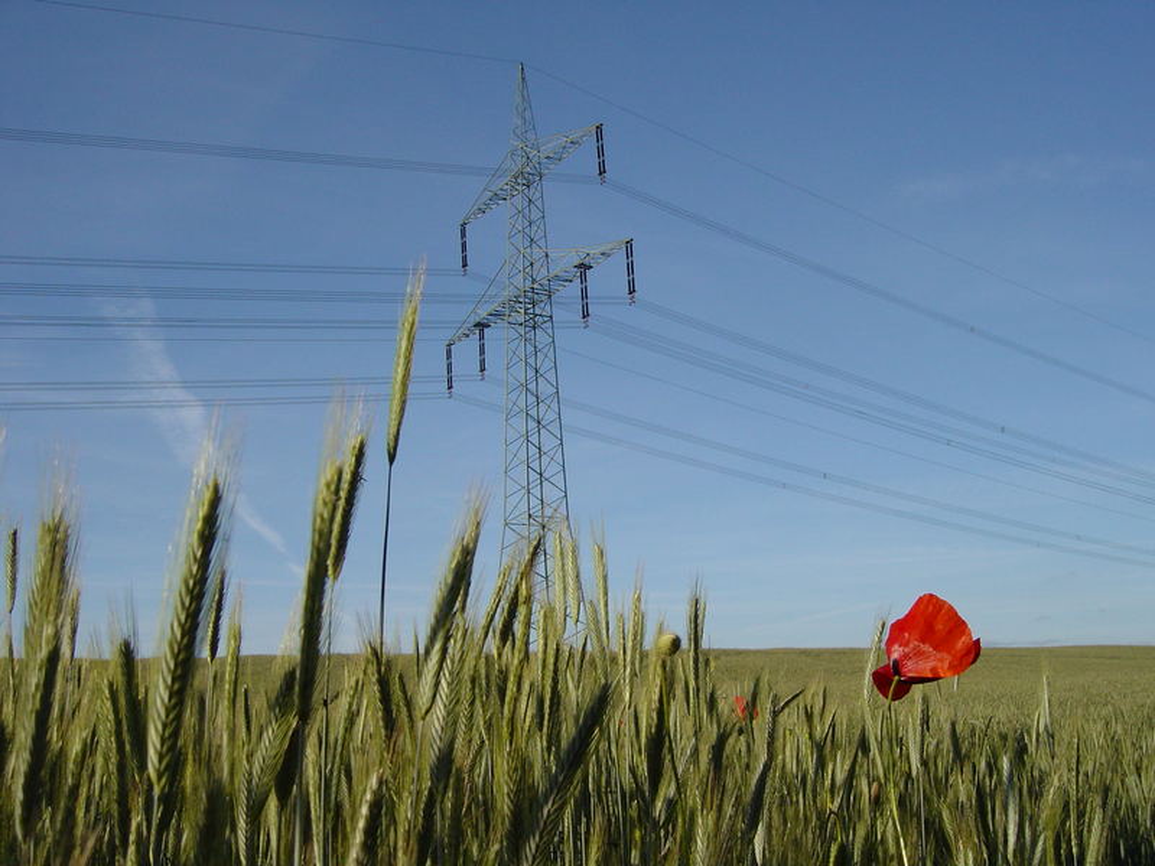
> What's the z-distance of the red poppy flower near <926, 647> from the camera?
82.7 centimeters
